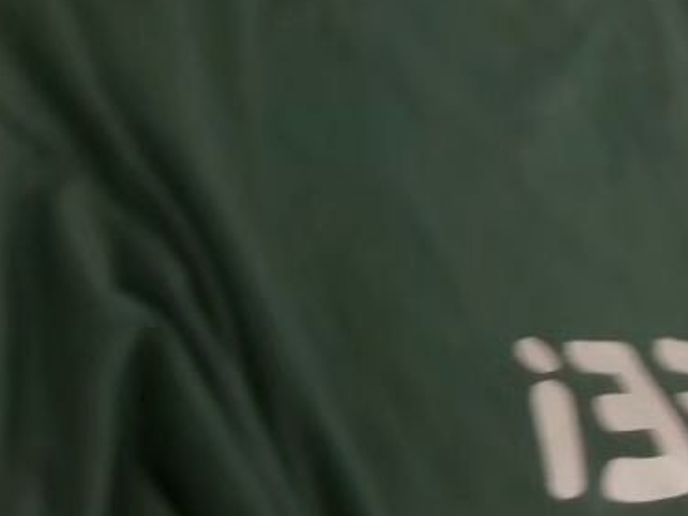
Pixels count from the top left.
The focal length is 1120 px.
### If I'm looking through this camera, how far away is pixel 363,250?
13.1 in.

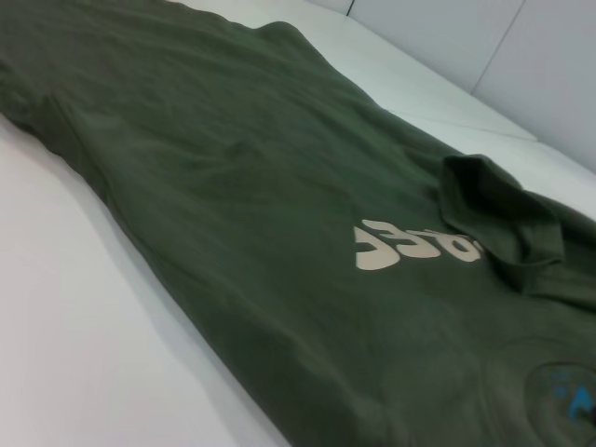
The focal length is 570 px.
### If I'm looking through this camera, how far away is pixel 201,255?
10.6 in.

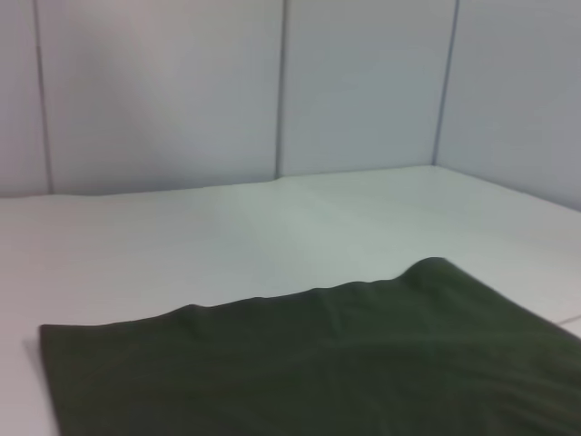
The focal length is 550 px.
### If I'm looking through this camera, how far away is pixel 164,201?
34.6 in.

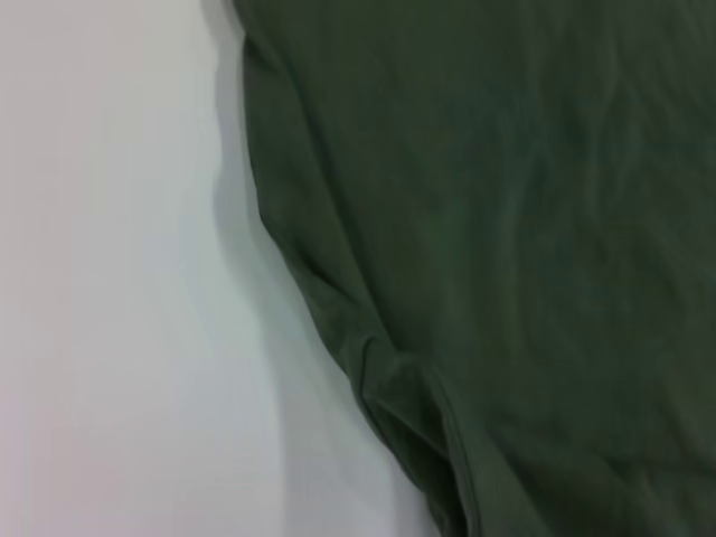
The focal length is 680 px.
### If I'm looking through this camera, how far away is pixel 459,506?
8.3 in.

